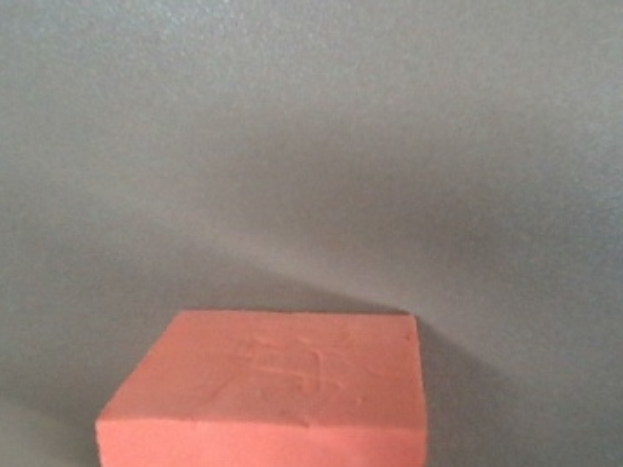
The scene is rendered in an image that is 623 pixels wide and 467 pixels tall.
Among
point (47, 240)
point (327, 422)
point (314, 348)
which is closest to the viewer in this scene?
point (327, 422)

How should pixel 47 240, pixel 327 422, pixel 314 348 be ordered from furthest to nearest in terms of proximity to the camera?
pixel 47 240 → pixel 314 348 → pixel 327 422

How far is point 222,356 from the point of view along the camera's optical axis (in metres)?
0.151

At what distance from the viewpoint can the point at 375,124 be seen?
0.165 m

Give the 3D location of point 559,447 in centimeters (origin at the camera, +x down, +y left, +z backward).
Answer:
(5.9, -6.8, -18.2)

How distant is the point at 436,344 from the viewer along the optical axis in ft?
0.581

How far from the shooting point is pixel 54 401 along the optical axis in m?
0.189

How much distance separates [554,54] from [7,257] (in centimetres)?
14.8

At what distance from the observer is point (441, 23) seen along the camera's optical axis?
159 mm

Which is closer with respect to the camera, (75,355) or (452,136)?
(452,136)

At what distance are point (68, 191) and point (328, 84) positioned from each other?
0.072m

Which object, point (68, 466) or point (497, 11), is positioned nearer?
point (497, 11)

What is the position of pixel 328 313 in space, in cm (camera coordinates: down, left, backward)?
(2.1, -0.5, -17.7)

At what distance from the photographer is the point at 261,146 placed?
16.8cm

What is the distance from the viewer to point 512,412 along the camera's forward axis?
18.0cm

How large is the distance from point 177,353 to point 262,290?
0.106 feet

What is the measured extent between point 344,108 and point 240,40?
0.097 ft

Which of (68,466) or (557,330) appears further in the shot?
(68,466)

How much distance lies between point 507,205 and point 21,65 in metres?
0.125

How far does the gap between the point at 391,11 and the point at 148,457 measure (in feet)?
0.366

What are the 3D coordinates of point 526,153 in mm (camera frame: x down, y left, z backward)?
(-19, -52, -164)

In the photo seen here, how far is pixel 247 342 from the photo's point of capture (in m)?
0.158

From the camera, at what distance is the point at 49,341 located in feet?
0.607
